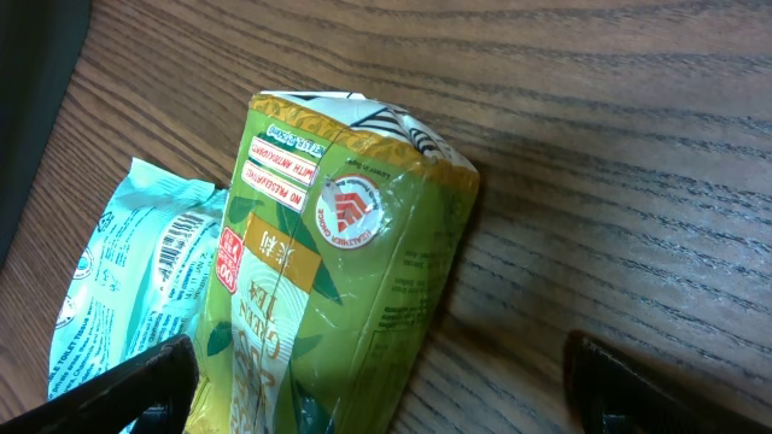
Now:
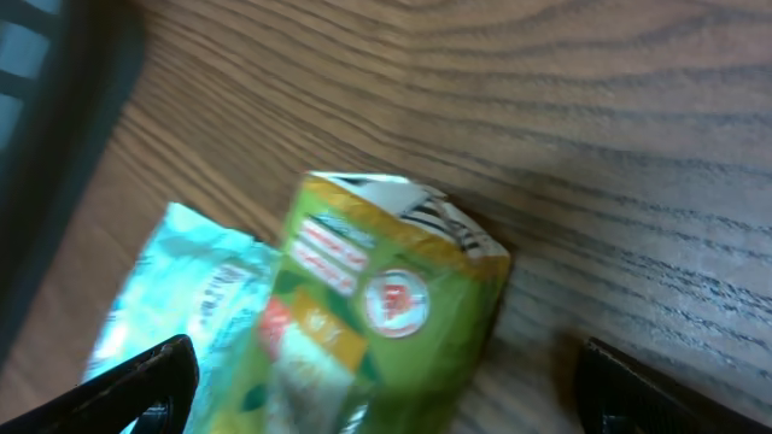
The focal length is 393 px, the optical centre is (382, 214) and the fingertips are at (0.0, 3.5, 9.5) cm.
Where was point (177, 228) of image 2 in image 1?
[138, 183]
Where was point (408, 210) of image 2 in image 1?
[361, 119]
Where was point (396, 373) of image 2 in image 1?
[351, 285]
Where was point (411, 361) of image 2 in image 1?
[368, 270]
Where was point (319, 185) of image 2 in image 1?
[264, 101]
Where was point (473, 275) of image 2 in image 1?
[430, 175]
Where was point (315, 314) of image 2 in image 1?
[266, 236]
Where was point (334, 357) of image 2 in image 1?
[287, 278]
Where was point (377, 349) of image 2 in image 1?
[331, 262]
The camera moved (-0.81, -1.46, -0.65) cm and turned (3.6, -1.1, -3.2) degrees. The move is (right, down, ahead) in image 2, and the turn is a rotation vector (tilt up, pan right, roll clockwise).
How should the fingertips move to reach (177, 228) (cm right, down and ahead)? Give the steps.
In image 1: (138, 183)
Lens distortion: small
With the camera's turn undone = (138, 183) rotated by (-3.6, 1.1, 3.2) degrees = (151, 195)
Disparity in y = 195 - 228 = -33 px
Pixels from centre = 195 - 214 = -19 px
Depth = (focal length × move down - pixels from centre × move ahead) / disparity = (393 × (-1.46) - (-19) × (-0.65)) / (-33) = (-573.78 - 12.35) / (-33) = -586.13 / (-33) = 17.8 cm
Right of the camera = (x - centre x) × depth / focal length = (177 - 382) × 17.8 / 393 = -9.3 cm
Down from the camera = (y - centre y) × depth / focal length = (228 - 214) × 17.8 / 393 = 0.6 cm
Offset = (right, down, depth) - fingertips = (-9.3, 0.6, 17.8) - (0.0, 3.5, 9.5) = (-9.3, -2.9, 8.3) cm
Between the fingers? no
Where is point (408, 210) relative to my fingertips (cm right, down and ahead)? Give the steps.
In image 1: (361, 119)
Lens distortion: small
With the camera's turn undone = (361, 119) rotated by (-3.6, 1.1, 3.2) degrees = (373, 144)
Disparity in y = 144 - 210 = -66 px
Pixels from centre = 144 - 214 = -70 px
Depth = (focal length × move down - pixels from centre × move ahead) / disparity = (393 × (-1.46) - (-70) × (-0.65)) / (-66) = (-573.78 - 45.5) / (-66) = -619.28 / (-66) = 9.4 cm
Right of the camera = (x - centre x) × depth / focal length = (408 - 382) × 9.4 / 393 = 0.6 cm
Down from the camera = (y - centre y) × depth / focal length = (210 - 214) × 9.4 / 393 = -0.1 cm
Offset = (right, down, depth) - fingertips = (0.6, -0.1, 9.4) - (0.0, 3.5, 9.5) = (0.6, -3.6, -0.1) cm
Between the fingers? no
